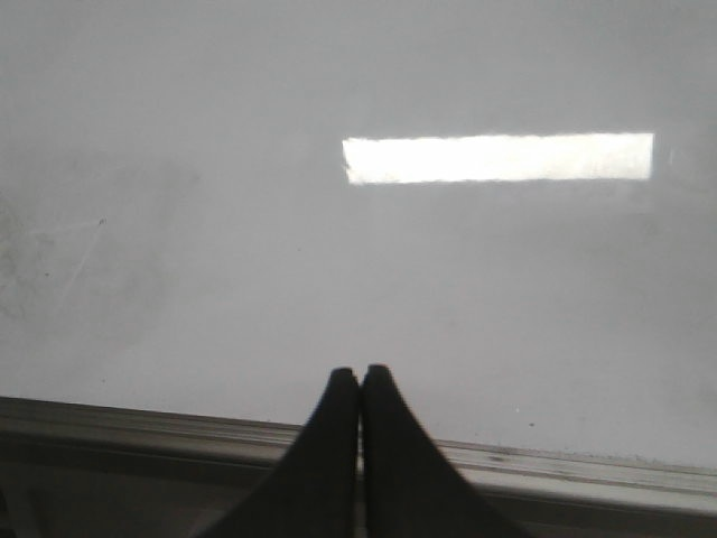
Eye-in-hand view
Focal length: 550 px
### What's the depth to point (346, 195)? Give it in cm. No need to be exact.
31

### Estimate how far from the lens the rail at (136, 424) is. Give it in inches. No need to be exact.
11

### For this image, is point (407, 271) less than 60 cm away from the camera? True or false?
True

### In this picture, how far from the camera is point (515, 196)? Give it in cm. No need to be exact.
29

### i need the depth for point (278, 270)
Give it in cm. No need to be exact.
30

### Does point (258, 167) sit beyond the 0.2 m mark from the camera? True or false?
True

